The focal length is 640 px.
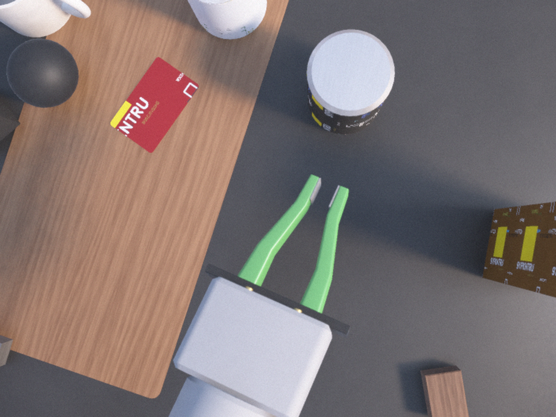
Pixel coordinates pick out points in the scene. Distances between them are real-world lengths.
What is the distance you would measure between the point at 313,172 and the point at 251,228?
0.08 m

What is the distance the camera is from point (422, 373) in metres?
0.62

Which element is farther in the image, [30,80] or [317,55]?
[30,80]

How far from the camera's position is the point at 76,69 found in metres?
0.63

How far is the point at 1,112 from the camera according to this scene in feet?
2.06

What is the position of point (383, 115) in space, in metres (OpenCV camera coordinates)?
(0.107, -0.094, 0.641)

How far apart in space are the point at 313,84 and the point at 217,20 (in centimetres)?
12.3

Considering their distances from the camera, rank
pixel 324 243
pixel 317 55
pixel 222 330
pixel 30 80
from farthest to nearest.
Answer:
pixel 30 80, pixel 317 55, pixel 324 243, pixel 222 330

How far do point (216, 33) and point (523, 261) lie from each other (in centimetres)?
35.9

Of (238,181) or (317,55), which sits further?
(238,181)

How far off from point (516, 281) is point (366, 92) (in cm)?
20.0

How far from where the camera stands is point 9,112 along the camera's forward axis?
2.137 feet

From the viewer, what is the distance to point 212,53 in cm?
65.2

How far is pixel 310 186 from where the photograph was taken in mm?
431

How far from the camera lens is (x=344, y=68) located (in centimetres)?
53.5

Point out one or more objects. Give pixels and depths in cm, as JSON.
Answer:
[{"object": "block", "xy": [444, 392], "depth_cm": 60.5}, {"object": "card", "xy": [154, 104], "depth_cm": 65.2}, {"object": "ball", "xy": [42, 73], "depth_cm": 59.5}, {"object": "can", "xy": [348, 80], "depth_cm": 53.4}]

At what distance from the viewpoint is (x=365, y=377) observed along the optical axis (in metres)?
0.63

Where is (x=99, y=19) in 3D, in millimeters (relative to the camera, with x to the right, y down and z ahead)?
(-186, -196, 660)
